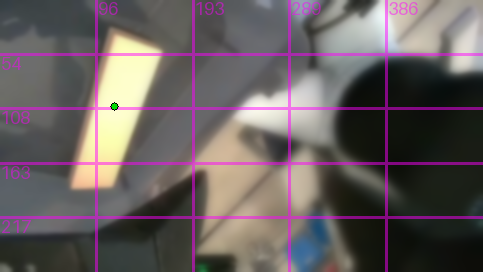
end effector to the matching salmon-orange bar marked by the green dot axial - 0.057 meters
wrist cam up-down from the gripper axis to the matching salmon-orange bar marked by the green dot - 0.022 meters up
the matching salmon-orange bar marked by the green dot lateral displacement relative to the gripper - 0.093 meters left
